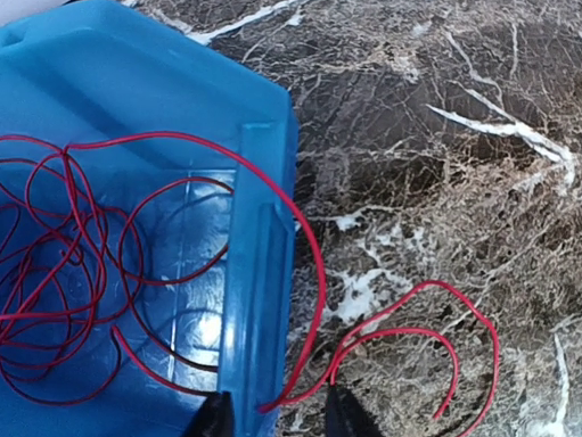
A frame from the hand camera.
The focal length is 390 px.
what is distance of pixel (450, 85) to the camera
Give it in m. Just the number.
0.173
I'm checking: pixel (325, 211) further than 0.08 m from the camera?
Yep.
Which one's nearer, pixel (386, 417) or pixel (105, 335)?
pixel (386, 417)
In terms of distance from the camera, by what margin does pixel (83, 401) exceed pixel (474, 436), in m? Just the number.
0.023
